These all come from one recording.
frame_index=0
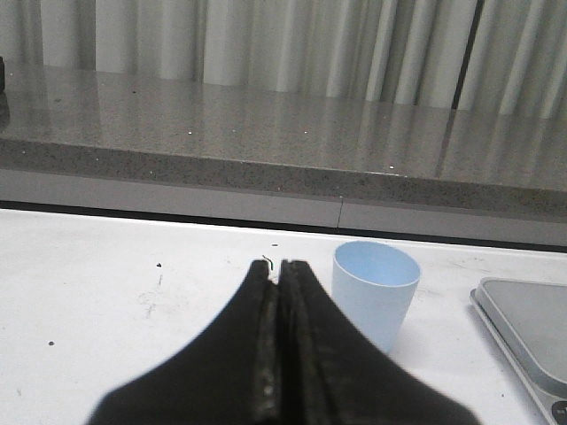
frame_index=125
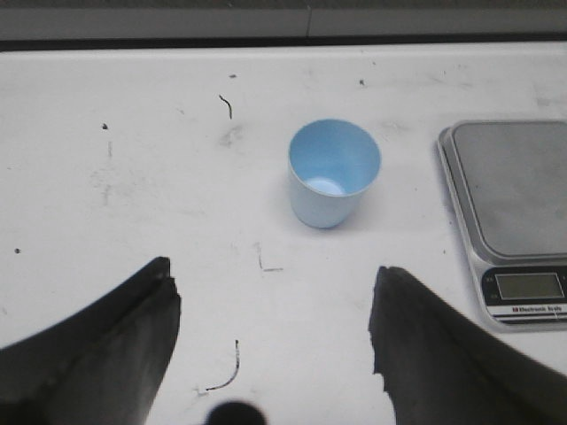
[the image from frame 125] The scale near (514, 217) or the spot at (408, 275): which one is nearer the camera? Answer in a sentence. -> When the scale near (514, 217) and the spot at (408, 275) are compared by distance to the camera, the closer is the spot at (408, 275).
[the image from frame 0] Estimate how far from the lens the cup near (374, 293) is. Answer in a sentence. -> The camera is separated from the cup near (374, 293) by 352 mm.
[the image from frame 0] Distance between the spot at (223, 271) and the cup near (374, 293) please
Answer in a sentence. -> Going straight from the spot at (223, 271) to the cup near (374, 293) covers 197 mm.
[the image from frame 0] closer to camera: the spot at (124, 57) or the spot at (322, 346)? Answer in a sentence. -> Comparing the spot at (124, 57) and the spot at (322, 346), the smaller distance from the camera belongs to the spot at (322, 346).
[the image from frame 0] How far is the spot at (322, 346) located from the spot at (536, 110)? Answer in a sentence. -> The real-world distance between the spot at (322, 346) and the spot at (536, 110) is approximately 1358 mm.
